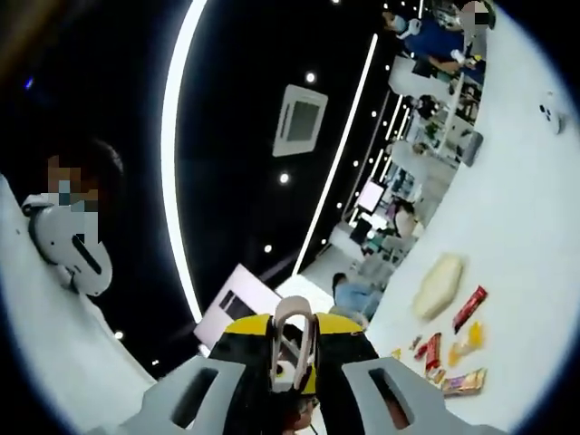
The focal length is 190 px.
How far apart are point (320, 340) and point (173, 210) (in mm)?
1893

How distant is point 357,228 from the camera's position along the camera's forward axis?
411.1cm

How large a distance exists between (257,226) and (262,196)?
0.58 metres

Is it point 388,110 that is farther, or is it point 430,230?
point 388,110

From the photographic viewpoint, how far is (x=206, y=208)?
2.25m

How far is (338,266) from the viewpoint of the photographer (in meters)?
6.00

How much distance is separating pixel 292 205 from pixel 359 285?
206.8 centimetres

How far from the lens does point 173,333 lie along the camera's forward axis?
2.83 m

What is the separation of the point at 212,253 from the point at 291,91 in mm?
2508

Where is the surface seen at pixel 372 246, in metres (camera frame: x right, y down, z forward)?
(1.680, 0.460, 3.870)

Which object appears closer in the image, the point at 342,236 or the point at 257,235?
the point at 257,235

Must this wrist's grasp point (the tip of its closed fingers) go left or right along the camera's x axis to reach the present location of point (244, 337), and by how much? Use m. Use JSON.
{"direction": "left", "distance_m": 0.034}

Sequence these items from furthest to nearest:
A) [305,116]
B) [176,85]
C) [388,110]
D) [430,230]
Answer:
[388,110]
[305,116]
[176,85]
[430,230]

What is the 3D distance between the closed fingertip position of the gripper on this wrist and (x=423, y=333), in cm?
41.7

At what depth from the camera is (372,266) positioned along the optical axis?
264.7 cm

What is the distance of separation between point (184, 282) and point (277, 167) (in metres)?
2.13

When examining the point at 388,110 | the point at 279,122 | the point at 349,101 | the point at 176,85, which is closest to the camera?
the point at 176,85

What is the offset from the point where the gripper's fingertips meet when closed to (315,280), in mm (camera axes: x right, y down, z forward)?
(681, 1698, 5700)

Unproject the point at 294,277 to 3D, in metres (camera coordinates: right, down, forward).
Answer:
(0.011, 1.678, 5.907)

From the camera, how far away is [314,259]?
20.463ft

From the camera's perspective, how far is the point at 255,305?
3.105 feet

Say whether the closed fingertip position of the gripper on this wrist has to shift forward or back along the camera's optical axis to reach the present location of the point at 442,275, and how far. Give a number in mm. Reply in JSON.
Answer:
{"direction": "forward", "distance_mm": 285}

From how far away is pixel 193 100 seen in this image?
4.366 feet

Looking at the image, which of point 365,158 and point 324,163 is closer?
point 324,163

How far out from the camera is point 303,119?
90.10 inches

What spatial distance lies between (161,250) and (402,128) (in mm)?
7014

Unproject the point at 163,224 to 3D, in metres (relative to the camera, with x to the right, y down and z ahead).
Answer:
(-1.555, -0.004, 1.915)
